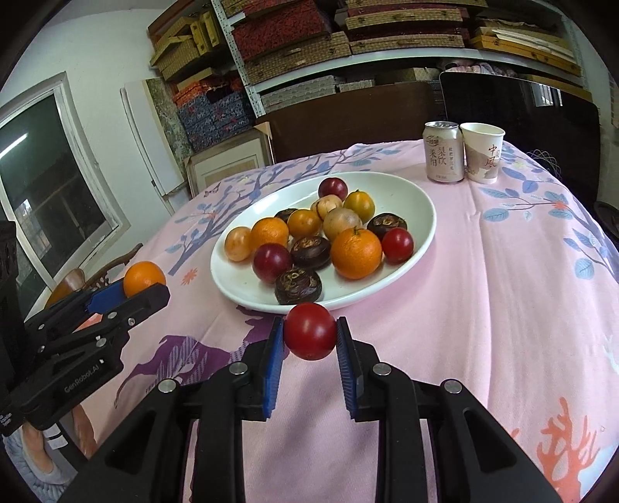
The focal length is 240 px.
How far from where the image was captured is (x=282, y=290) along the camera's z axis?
7.52 inches

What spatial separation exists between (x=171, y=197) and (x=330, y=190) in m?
1.411

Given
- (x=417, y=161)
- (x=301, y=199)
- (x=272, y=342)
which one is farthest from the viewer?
(x=417, y=161)

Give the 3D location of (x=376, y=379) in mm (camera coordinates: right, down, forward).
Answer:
(23, 41, 75)

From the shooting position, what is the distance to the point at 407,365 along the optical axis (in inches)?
5.69

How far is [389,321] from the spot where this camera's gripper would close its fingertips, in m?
0.078

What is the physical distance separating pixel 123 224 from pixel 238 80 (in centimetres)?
110.1

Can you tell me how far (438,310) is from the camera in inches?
6.61

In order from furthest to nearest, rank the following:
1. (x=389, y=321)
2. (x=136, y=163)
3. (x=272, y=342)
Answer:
(x=136, y=163)
(x=389, y=321)
(x=272, y=342)

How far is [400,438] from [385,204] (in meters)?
0.283

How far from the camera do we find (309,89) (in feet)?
3.126

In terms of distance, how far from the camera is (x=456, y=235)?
221mm

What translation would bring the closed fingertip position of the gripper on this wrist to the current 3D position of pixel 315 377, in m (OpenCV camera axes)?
(0.002, 0.046, 0.031)

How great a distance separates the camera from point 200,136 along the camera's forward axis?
1294 mm

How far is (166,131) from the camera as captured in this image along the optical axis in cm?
116.7

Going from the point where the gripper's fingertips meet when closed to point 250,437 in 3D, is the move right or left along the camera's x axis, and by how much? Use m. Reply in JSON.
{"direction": "left", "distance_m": 0.044}

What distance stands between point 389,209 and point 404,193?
2.9 cm

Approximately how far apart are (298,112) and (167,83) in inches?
41.08

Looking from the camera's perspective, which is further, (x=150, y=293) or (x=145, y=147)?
(x=145, y=147)

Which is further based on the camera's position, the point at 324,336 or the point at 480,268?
the point at 480,268

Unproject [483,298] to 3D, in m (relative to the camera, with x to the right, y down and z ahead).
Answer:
(0.141, 0.029, 0.156)

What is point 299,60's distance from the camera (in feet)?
2.650

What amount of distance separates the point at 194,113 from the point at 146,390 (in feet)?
5.299

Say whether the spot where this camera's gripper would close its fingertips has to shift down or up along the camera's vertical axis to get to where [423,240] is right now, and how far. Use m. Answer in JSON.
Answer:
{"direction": "up", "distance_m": 0.057}

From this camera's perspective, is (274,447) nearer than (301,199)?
Yes

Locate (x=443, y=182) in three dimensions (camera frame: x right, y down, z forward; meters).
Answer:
(0.202, -0.125, 0.310)

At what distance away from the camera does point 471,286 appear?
0.169 metres
